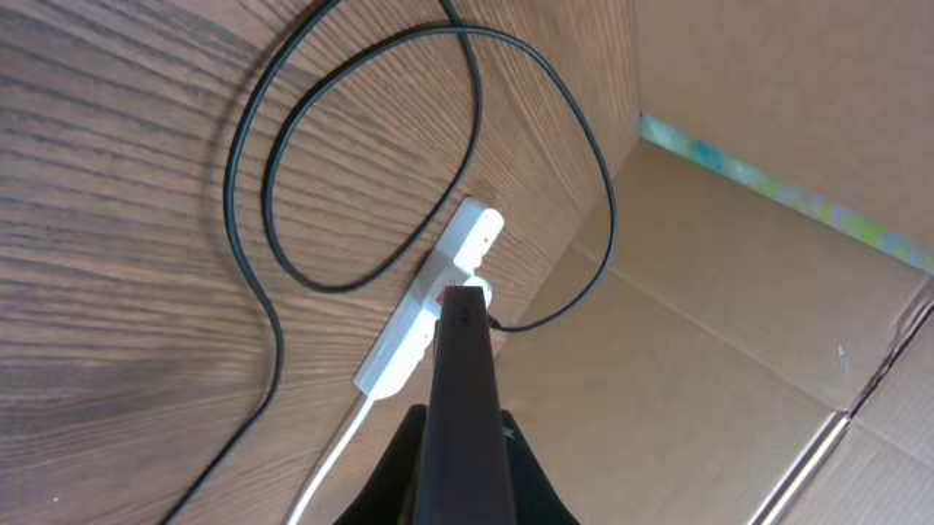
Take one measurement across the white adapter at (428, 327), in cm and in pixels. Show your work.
Actual size ≈ 20.6 cm
Endpoints: (386, 397), (499, 213)
Size in the image = √((499 − 386)² + (397 − 213)²) = 216 px
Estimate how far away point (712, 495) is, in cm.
65.5
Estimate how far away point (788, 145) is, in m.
0.547
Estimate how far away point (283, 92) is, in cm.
22.5
